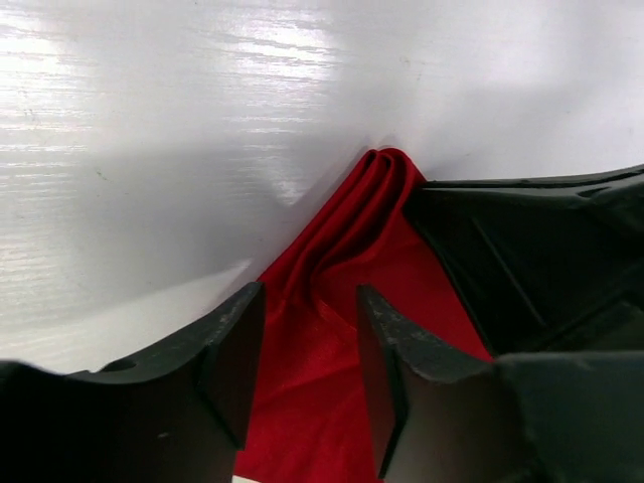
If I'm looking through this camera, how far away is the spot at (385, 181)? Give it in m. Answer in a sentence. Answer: The range from the camera to the spot at (385, 181) is 0.171 m.
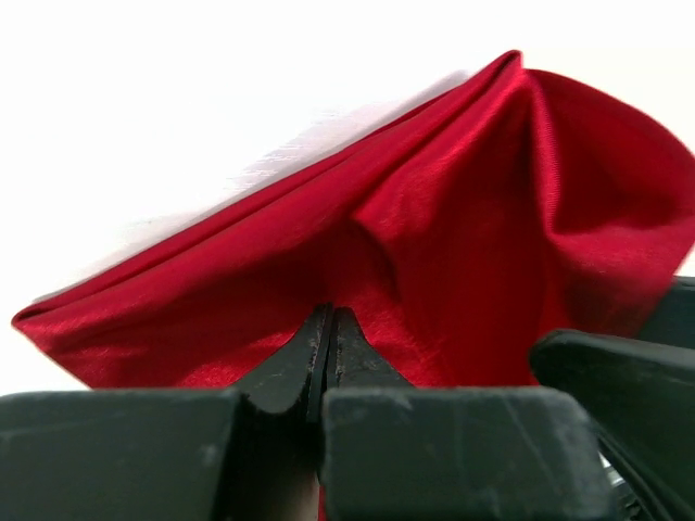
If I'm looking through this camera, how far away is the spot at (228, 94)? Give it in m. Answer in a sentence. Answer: The range from the camera to the spot at (228, 94) is 0.114 m.
